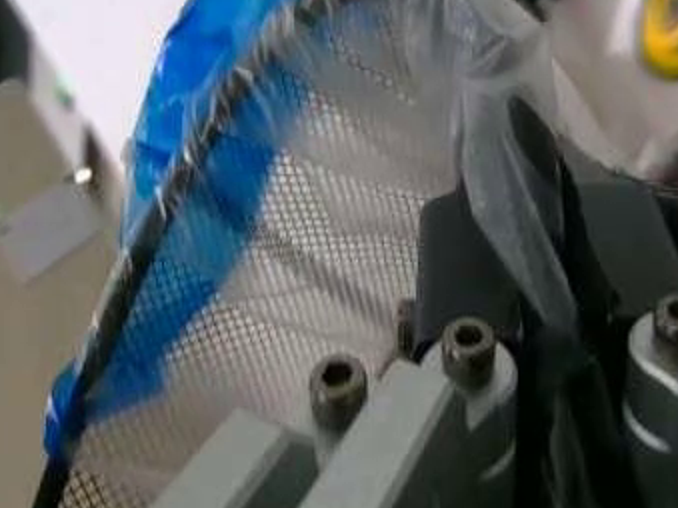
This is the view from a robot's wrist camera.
Guess how far the point at column 9, row 343 is from the lens. Reply in plain English.
Answer: Approximately 221.2 centimetres.
How far back from the lens is the point at column 285, row 37? Reply in plain English.
Answer: I'd estimate 17.9 centimetres.
Camera distance of the point at column 669, row 91? Reply in plain English.
Answer: Depth: 39.2 centimetres.
Please report the distance between the lens and the point at column 61, row 281. Reply in plain English.
Answer: The camera is 233.2 centimetres from the point at column 61, row 281.
How much depth separates the point at column 515, row 169 from the point at column 379, row 19? Reply in plain English.
Answer: About 4.4 centimetres further away.
what is distance of the point at column 229, row 241 to the camera
Reply in plain English.
Answer: 22.1 centimetres.
